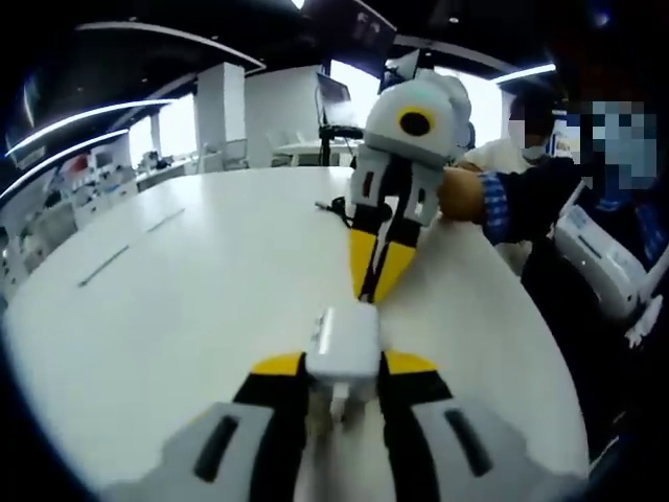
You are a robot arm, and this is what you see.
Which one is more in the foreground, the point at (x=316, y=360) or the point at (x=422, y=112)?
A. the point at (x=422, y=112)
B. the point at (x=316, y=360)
B. the point at (x=316, y=360)

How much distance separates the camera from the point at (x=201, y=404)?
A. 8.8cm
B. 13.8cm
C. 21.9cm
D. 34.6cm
A. 8.8cm

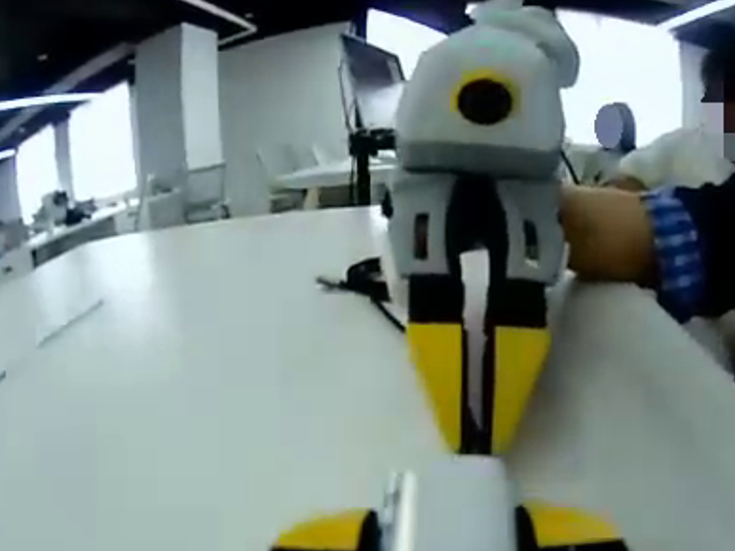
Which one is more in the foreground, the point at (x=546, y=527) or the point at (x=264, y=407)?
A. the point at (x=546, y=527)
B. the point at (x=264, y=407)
A. the point at (x=546, y=527)

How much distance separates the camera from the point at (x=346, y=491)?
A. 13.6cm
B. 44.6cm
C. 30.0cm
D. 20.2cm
A. 13.6cm

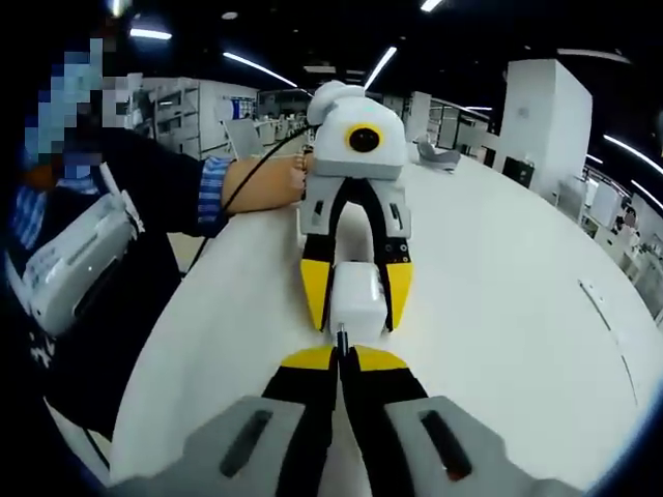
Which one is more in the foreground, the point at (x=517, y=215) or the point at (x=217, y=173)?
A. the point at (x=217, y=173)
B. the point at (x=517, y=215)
A. the point at (x=217, y=173)

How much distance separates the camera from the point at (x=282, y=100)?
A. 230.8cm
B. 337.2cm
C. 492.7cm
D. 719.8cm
C. 492.7cm

